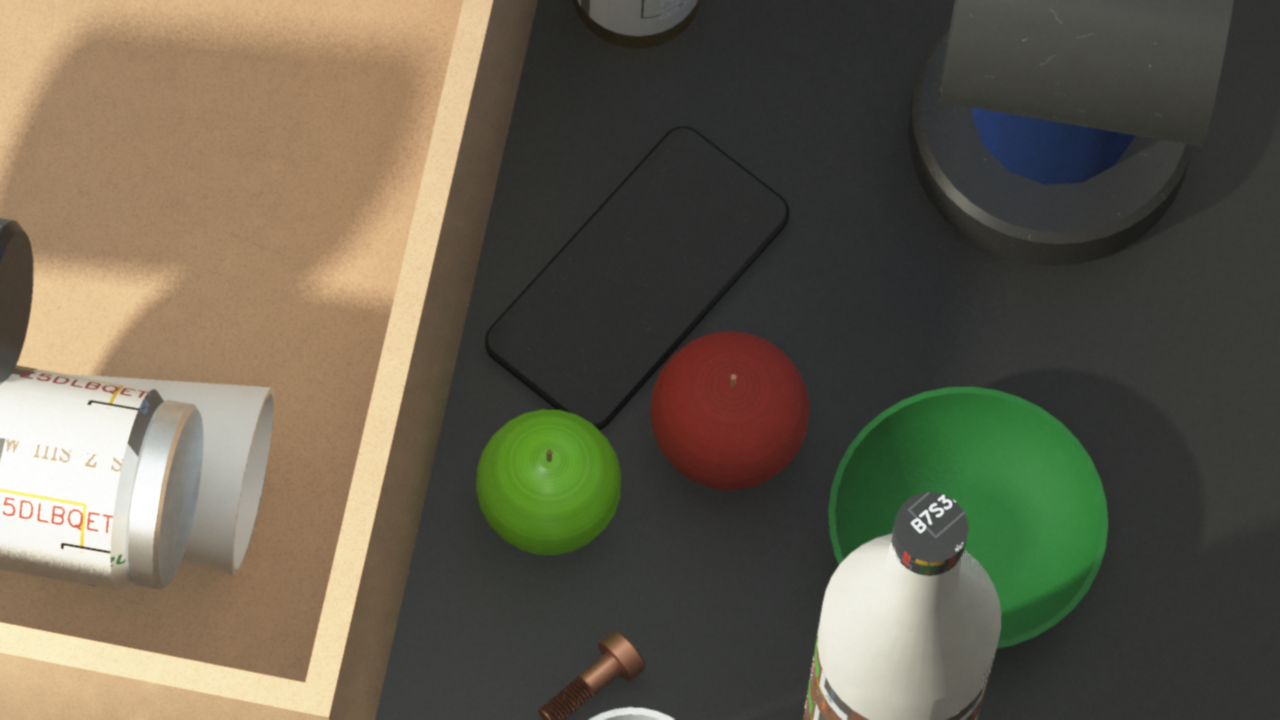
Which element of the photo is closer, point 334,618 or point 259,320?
point 334,618

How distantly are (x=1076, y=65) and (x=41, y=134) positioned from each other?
579 mm

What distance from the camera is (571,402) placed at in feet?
8.49

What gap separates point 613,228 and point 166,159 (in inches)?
8.40

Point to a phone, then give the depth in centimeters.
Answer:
(637, 277), 261.0 centimeters

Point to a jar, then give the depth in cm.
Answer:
[95,479], 240.5 cm

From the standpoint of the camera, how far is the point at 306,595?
8.384ft

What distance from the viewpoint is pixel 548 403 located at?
259.3 cm

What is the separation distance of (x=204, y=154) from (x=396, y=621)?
0.818 feet

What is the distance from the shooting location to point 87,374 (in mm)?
2592

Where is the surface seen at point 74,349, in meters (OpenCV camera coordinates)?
(-0.263, -0.005, 2.596)

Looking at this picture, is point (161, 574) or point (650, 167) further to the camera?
point (650, 167)

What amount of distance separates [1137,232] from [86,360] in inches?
19.44

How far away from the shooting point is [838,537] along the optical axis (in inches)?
99.98

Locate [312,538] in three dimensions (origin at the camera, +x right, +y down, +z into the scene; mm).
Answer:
(-150, 82, 2565)

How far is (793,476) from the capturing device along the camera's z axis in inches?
101.77

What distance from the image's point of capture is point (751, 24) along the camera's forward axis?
2.67 meters

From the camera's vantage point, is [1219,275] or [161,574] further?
[1219,275]

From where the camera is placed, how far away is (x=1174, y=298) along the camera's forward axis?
8.600 ft
